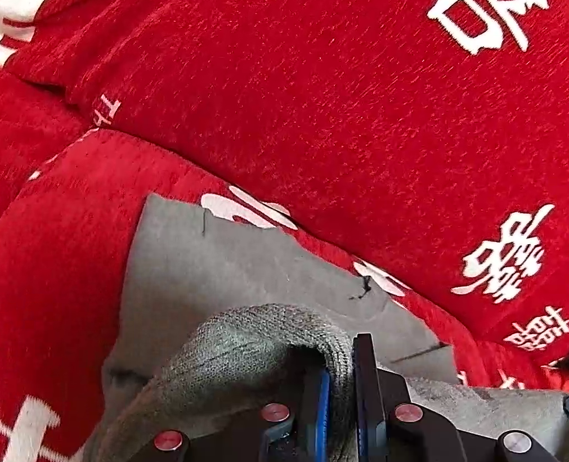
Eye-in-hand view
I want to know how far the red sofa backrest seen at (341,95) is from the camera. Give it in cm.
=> Roughly 32.9 cm.
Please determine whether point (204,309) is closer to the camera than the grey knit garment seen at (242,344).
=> No.
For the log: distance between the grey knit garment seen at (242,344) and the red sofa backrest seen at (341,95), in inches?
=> Roughly 11.5 in.
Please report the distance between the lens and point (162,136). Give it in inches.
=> Roughly 14.5 in.
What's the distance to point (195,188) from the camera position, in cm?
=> Roughly 37.7 cm.
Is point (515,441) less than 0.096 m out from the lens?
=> Yes.
